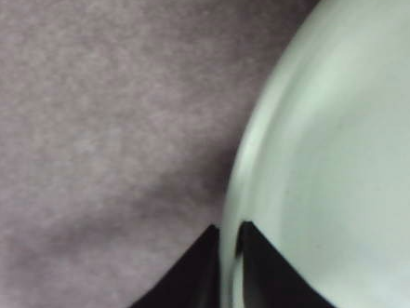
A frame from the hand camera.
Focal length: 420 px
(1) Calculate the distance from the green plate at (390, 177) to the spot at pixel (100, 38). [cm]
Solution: 10.9
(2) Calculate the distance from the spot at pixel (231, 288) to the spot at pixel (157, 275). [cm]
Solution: 4.3
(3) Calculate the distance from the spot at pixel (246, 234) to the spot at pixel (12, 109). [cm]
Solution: 8.0
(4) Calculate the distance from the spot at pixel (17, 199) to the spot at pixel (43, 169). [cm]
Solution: 1.3
